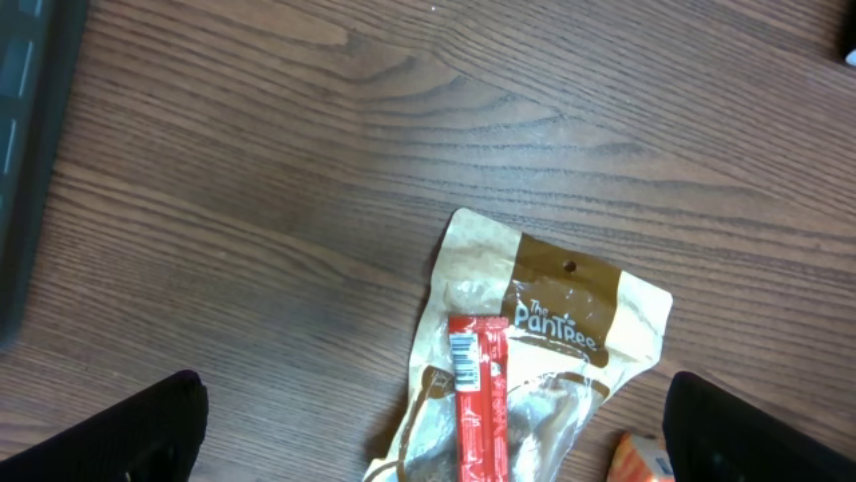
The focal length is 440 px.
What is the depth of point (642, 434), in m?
0.29
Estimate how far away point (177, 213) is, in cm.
25.4
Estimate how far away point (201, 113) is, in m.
0.25
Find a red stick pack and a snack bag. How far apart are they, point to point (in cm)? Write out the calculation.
Red stick pack: pixel (476, 332), depth: about 24.4 cm
Snack bag: pixel (586, 313), depth: about 25.7 cm
Gap across the image: about 6.7 cm
Depth gap = 25.7 - 24.4 = 1.3 cm
Straight-line distance = sqrt(gap across the image^2 + depth gap^2) = sqrt(6.7^2 + 1.3^2) = 6.8 cm
